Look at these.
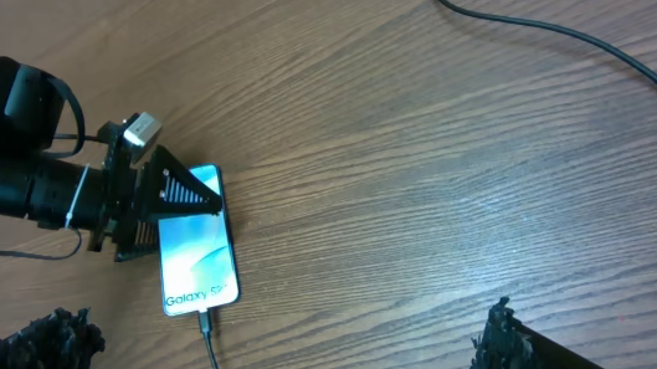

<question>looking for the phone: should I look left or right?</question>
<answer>left</answer>
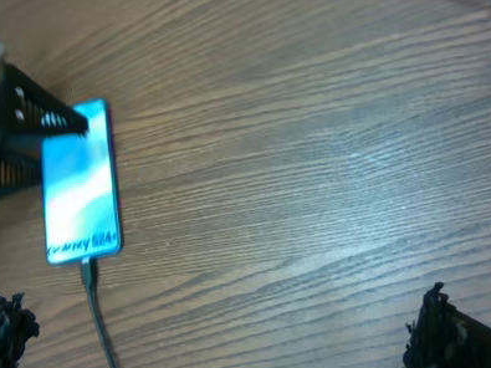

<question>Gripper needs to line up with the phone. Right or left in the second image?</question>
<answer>left</answer>
